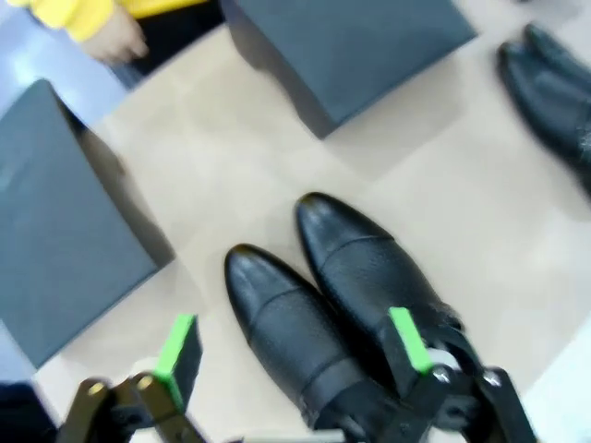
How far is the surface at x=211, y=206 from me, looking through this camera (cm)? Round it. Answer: approx. 34 cm
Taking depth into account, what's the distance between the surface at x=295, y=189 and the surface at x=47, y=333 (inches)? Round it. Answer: approx. 12 in
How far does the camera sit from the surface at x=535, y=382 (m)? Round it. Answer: approx. 0.29 m
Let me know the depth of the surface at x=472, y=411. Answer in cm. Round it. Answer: approx. 8 cm
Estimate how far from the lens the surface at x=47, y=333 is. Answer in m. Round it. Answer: approx. 0.26 m
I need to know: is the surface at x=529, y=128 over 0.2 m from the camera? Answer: yep
